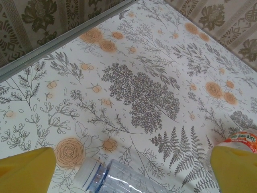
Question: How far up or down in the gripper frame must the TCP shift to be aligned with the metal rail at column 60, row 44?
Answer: 32mm up

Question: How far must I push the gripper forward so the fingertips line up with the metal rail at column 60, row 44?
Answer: 240mm

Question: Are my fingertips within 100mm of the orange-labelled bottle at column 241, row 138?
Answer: No

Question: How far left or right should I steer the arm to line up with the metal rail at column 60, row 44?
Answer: 135mm left

